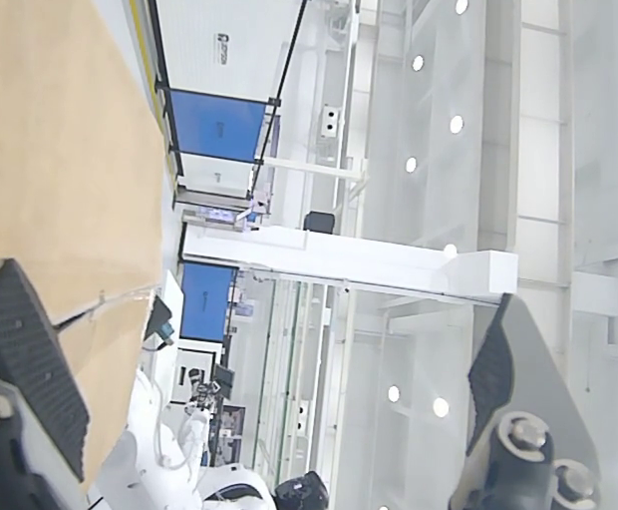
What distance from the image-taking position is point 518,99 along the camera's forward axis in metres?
5.300

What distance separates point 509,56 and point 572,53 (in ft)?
2.080

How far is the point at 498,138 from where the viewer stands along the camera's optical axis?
228.04 inches

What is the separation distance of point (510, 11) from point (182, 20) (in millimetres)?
4121

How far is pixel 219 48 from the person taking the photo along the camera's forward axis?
348.3 cm

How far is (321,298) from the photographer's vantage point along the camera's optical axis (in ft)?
23.728

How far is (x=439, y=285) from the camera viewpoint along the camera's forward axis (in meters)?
5.843

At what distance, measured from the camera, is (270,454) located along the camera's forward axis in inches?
263.90

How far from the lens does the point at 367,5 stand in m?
7.022

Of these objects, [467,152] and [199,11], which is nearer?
[199,11]

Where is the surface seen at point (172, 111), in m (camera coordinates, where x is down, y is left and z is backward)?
(-1.281, 1.204, -4.186)

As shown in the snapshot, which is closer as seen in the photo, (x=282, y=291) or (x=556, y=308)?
(x=556, y=308)

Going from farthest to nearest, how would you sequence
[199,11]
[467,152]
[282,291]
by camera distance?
[282,291] → [467,152] → [199,11]

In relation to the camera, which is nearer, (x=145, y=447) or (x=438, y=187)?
(x=145, y=447)

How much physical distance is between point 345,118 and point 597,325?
4.056 metres

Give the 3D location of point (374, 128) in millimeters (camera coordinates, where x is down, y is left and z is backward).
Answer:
(-1818, -932, -7072)

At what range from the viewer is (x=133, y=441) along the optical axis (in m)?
0.518

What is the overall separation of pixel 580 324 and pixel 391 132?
3.568 meters

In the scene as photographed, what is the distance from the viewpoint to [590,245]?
5087mm

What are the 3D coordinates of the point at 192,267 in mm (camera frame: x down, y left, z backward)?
(184, 1641, -6686)

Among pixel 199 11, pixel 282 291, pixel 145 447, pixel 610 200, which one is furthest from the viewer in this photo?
pixel 282 291

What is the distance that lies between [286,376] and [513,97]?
461.2cm

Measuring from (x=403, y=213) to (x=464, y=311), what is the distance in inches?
69.49
